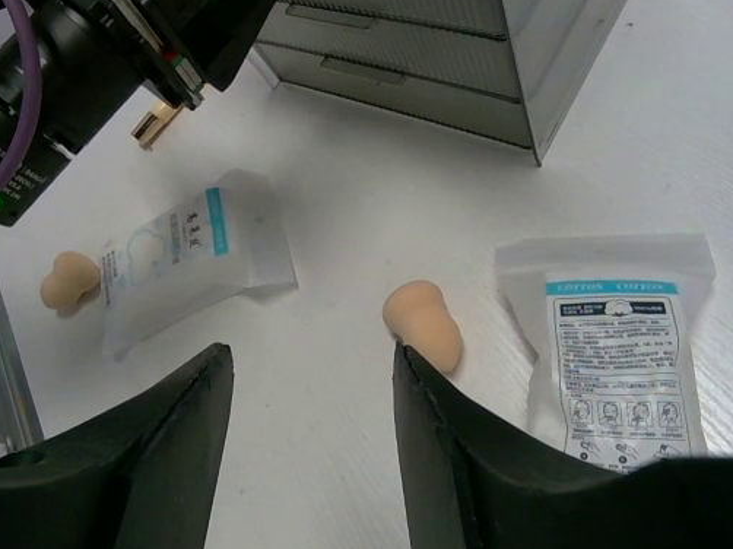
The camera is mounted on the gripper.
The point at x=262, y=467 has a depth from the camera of thirty-seven centimetres.
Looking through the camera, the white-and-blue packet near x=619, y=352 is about twenty-seven centimetres away.
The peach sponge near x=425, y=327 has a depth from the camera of thirty-three centimetres.
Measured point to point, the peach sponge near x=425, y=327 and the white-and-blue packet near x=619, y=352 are ten centimetres apart.
